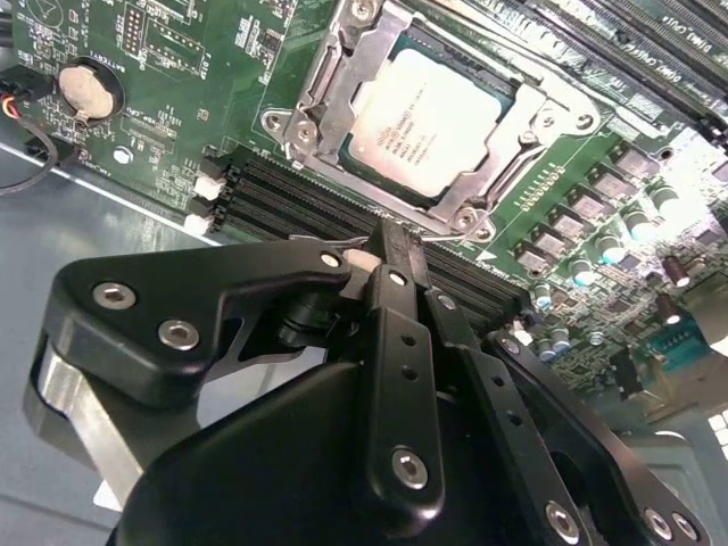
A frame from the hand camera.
Distance of the round silver battery seen at (85, 92) relative to the green board seen at (172, 68) (mm)? A rough figure will do. Tell me briefly.
Answer:
Looks like 35 millimeters.
What's the range from the camera to the cpu seen at (423, 120) (mm)? A rough figure will do. Tell me briefly.
Answer:
Around 154 millimeters.
Distance of the socket seen at (331, 85) relative to the cpu seen at (423, 120) (mm)? A rough figure will do. Tell me briefly.
Answer:
Somewhere around 33 millimeters.
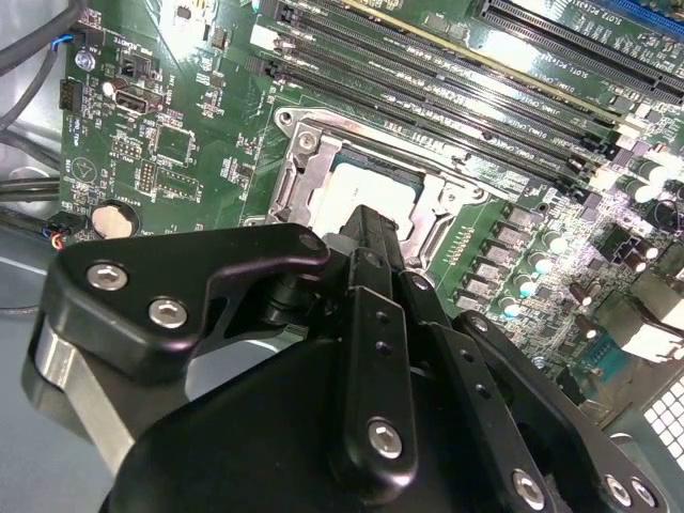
Distance of the spot at pixel (120, 99) relative to the cpu seen at (357, 190) (mm)? A rough figure will do. Tell me briefly.
Answer:
Looks like 108 millimeters.
What's the range from the camera to the cpu seen at (357, 190) (mm)? A rough figure will do. Tell me briefly.
Answer:
Around 195 millimeters.
Distance of the spot at pixel (203, 281) relative to the spot at pixel (382, 418) (mm)? A rough figure will do. Tell me briefly.
Answer:
Somewhere around 41 millimeters.
